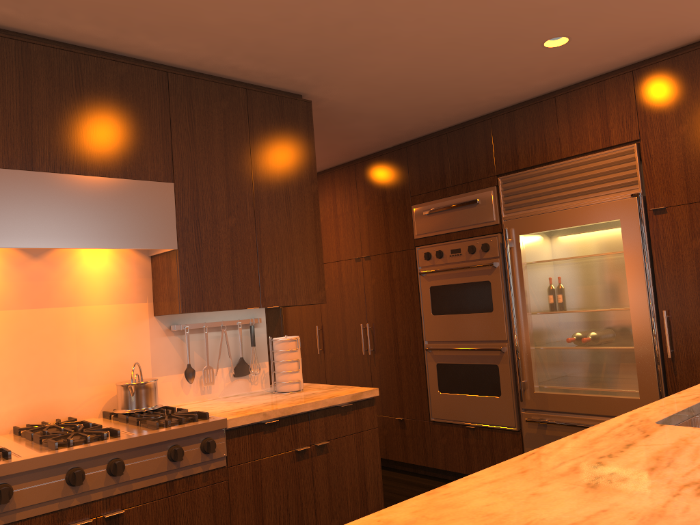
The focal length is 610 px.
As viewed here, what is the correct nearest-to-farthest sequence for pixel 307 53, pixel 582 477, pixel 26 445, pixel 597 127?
1. pixel 582 477
2. pixel 26 445
3. pixel 307 53
4. pixel 597 127

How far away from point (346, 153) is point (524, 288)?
1881 mm

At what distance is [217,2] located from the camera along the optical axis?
2416 mm

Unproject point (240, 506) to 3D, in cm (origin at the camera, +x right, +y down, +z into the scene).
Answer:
(-46, 103, 256)

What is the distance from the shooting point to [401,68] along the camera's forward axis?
325 cm

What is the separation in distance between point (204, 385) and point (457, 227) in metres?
2.11

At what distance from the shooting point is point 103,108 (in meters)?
2.70

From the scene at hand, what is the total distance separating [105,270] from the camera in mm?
2934

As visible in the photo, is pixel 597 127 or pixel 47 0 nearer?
pixel 47 0

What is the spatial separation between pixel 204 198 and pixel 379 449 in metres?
1.55

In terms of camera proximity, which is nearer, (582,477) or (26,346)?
(582,477)

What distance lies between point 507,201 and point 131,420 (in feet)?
8.77

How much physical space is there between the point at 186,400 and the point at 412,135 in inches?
101

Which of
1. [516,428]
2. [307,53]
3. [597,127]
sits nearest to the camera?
[307,53]

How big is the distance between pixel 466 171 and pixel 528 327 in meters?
1.17

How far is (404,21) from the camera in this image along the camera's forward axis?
270cm

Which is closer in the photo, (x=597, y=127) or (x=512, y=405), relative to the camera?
(x=597, y=127)

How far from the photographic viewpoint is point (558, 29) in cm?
291

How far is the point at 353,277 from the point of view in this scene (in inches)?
203

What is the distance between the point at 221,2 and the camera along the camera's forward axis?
242 centimetres

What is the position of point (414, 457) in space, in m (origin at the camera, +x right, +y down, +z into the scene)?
(0.50, 1.50, 4.65)

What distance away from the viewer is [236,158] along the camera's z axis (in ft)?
10.3

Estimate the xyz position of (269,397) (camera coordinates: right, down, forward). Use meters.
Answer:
(-0.41, 0.69, 3.09)
